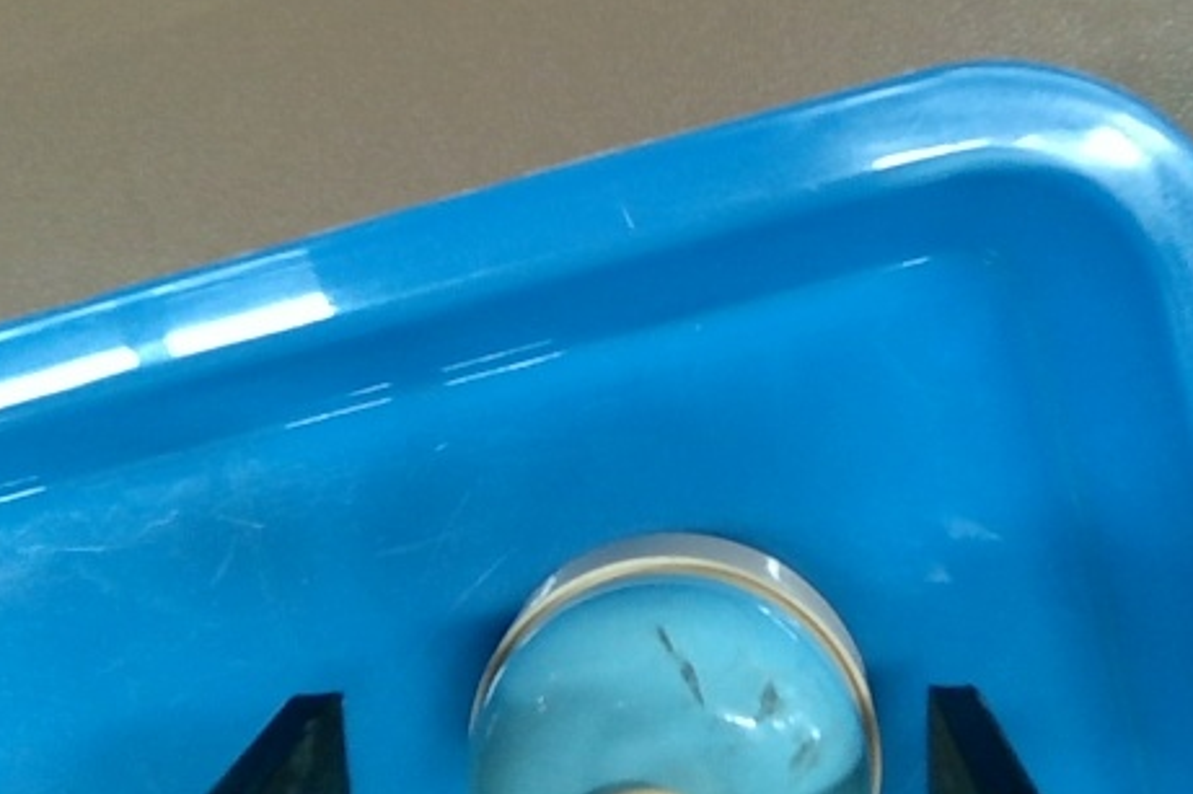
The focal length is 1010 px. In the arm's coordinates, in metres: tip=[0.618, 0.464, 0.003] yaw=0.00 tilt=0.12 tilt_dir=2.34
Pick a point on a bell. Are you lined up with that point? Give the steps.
Bell: pixel (674, 751)
Where the gripper would land: (635, 709)
Gap right in the picture ≈ 0.010 m
Gap up in the picture ≈ 0.007 m (measured parallel to the ground, though from here the point appears below the landing spot)
Picture right, in the arm's axes = (cos(yaw), sin(yaw)) = (cos(0.00), sin(0.00)) = (1.000, 0.000)
Picture up, in the arm's axes = (-sin(yaw), cos(yaw)) = (0.000, 1.000)
Move = gap right × picture right + gap up × picture up = 0.010 × (1.000, 0.000) + 0.007 × (0.000, 1.000) = (0.010, 0.007) m
Goal = tip + move = (0.618, 0.464) + (0.010, 0.007) = (0.628, 0.471) m
Length of the move = √(0.010² + 0.007²) = 0.012 m
Lined up (within 0.02 m)? 0.012 < 0.02, so yes
